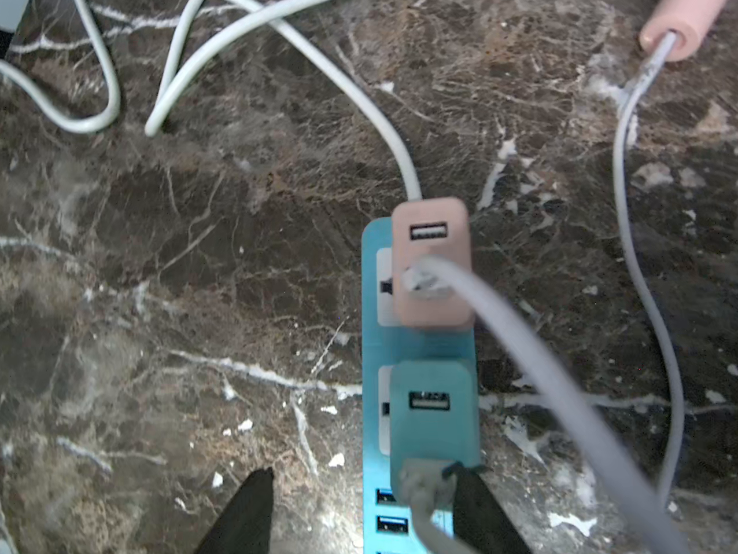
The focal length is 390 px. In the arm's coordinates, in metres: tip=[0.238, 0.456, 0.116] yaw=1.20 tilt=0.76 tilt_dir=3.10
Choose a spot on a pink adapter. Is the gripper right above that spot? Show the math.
Pink adapter: at (432, 310)
Where the gripper would land: (386, 457)
Gap right in the picture ~ 0.015 m
Gap up in the picture ~ 0.041 m
Picture right, in the arm's axes = (cos(yaw), sin(yaw)) = (cos(1.20), sin(1.20)) = (0.362, 0.932)
Picture up, in the arm's axes = (-sin(yaw), cos(yaw)) = (-0.932, 0.362)
Move = gap right * picture right + gap up * picture up = 0.015 * (0.362, 0.932) + 0.041 * (-0.932, 0.362) = (-0.033, 0.029) m
Goal = tip + move = (0.238, 0.456) + (-0.033, 0.029) = (0.205, 0.485) m
Length of the move = sqrt((-0.033)**2 + 0.029**2) = 0.044 m
Lined up (within 0.02 m)? 0.044 >= 0.02, so no
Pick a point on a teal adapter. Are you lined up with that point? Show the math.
Teal adapter: at (433, 413)
Where the gripper would land: (386, 457)
Gap right in the picture ~ 0.015 m
Gap up in the picture ~ 0.012 m
Picture right, in the arm's axes = (cos(yaw), sin(yaw)) = (cos(1.20), sin(1.20)) = (0.362, 0.932)
Picture up, in the arm's axes = (-sin(yaw), cos(yaw)) = (-0.932, 0.362)
Move = gap right * picture right + gap up * picture up = 0.015 * (0.362, 0.932) + 0.012 * (-0.932, 0.362) = (-0.006, 0.018) m
Goal = tip + move = (0.238, 0.456) + (-0.006, 0.018) = (0.232, 0.474) m
Length of the move = sqrt((-0.006)**2 + 0.018**2) = 0.019 m
Lined up (within 0.02 m)? 0.019 < 0.02, so yes
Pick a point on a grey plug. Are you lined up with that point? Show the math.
Grey plug: at (423, 480)
Where the gripper would land: (386, 457)
Gap right in the picture ~ 0.011 m
Gap up in the picture ~ -0.004 m
Picture right, in the arm's axes = (cos(yaw), sin(yaw)) = (cos(1.20), sin(1.20)) = (0.362, 0.932)
Picture up, in the arm's axes = (-sin(yaw), cos(yaw)) = (-0.932, 0.362)
Move = gap right * picture right + gap up * picture up = 0.011 * (0.362, 0.932) + (-0.004) * (-0.932, 0.362) = (0.008, 0.009) m
Goal = tip + move = (0.238, 0.456) + (0.008, 0.009) = (0.246, 0.465) m
Length of the move = sqrt(0.008**2 + 0.009**2) = 0.012 m
Lined up (within 0.02 m)? 0.012 < 0.02, so yes
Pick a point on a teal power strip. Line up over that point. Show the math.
Teal power strip: at (390, 552)
Where the gripper would land: (386, 457)
Gap right in the picture ~ -0.010 m
Gap up in the picture ~ -0.041 m
Picture right, in the arm's axes = (cos(yaw), sin(yaw)) = (cos(1.20), sin(1.20)) = (0.362, 0.932)
Picture up, in the arm's axes = (-sin(yaw), cos(yaw)) = (-0.932, 0.362)
Move = gap right * picture right + gap up * picture up = -0.010 * (0.362, 0.932) + (-0.041) * (-0.932, 0.362) = (0.035, -0.024) m
Goal = tip + move = (0.238, 0.456) + (0.035, -0.024) = (0.273, 0.432) m
Length of the move = sqrt(0.035**2 + (-0.024)**2) = 0.042 m
Lined up to begin with (within 0.02 m)? 0.042 >= 0.02, so no
